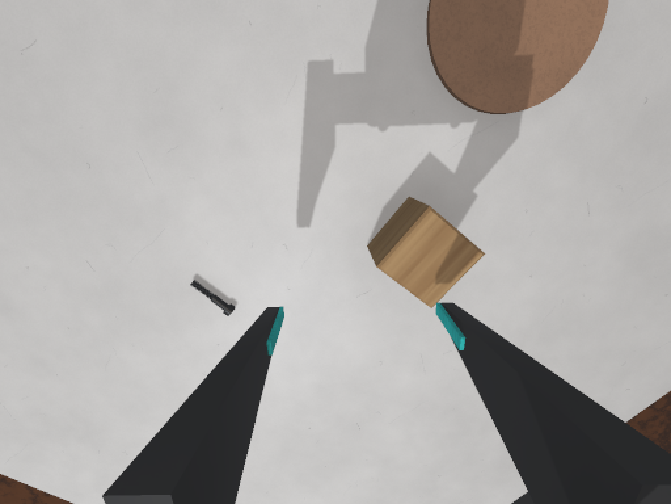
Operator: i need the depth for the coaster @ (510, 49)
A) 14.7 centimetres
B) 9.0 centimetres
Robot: A
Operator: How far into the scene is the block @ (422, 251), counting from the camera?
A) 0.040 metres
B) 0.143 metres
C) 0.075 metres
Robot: B
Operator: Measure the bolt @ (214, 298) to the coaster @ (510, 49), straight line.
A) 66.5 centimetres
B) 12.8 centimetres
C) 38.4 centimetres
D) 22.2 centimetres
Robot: D
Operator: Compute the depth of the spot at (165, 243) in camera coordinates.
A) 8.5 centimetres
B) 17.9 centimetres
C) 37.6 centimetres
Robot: B
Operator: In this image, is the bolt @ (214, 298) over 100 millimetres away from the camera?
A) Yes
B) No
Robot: A
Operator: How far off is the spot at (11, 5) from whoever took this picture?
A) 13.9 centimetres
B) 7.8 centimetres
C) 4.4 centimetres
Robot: A
